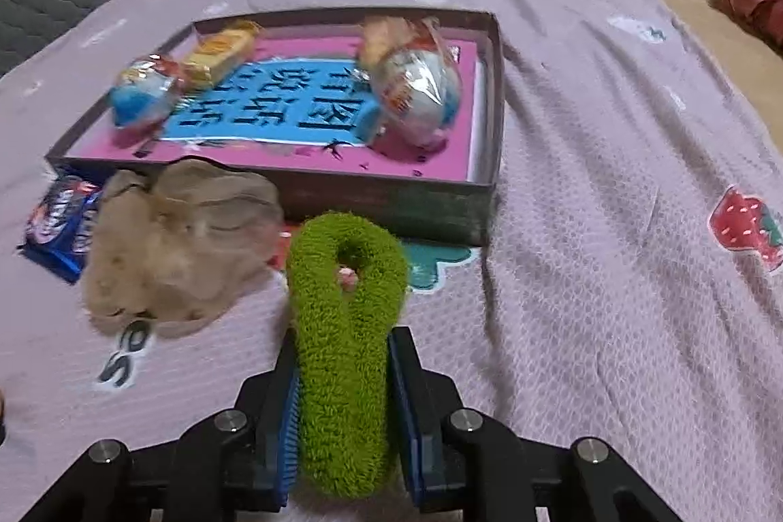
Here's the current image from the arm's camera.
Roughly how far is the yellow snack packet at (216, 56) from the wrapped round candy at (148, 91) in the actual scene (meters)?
about 0.074 m
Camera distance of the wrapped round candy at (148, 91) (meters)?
about 0.271 m
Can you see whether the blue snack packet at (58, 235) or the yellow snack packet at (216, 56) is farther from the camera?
the yellow snack packet
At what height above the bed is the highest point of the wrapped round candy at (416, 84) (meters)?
about 0.056 m
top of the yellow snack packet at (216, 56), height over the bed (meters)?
about 0.038 m
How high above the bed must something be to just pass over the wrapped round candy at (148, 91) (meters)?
about 0.054 m
